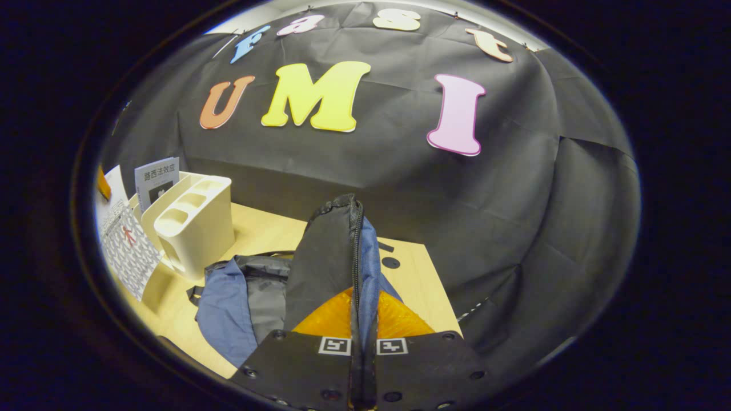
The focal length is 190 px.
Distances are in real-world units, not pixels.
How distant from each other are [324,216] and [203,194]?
15.48 inches

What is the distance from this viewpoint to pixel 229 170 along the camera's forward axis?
0.597 m

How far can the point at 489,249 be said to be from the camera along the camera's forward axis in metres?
0.543

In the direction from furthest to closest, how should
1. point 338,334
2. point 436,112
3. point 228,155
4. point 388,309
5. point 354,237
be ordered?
1. point 228,155
2. point 436,112
3. point 354,237
4. point 388,309
5. point 338,334

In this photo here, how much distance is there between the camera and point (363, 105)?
1.509 feet

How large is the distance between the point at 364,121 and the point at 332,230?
460 mm

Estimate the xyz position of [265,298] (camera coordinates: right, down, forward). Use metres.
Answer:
(-0.181, 0.163, 0.293)

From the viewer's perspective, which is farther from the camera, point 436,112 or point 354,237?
point 436,112

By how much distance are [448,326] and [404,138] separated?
1.806 ft

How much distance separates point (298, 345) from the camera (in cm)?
6.1

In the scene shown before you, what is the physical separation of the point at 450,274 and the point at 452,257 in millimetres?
79

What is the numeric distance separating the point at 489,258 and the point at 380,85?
0.744 meters

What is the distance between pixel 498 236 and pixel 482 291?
0.917ft

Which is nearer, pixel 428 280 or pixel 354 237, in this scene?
pixel 354 237

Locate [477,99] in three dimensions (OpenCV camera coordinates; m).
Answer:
(0.345, -0.415, 0.362)

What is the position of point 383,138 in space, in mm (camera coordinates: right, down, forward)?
(62, -268, 485)

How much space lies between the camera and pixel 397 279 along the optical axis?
18.16 inches

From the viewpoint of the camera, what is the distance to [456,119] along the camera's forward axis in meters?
0.408

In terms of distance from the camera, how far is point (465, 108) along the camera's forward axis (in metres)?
0.386

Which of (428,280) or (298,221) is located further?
(298,221)

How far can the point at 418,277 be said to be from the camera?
48.0 cm

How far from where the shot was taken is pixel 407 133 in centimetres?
46.3

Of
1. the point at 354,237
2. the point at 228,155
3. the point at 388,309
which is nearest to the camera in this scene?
the point at 388,309
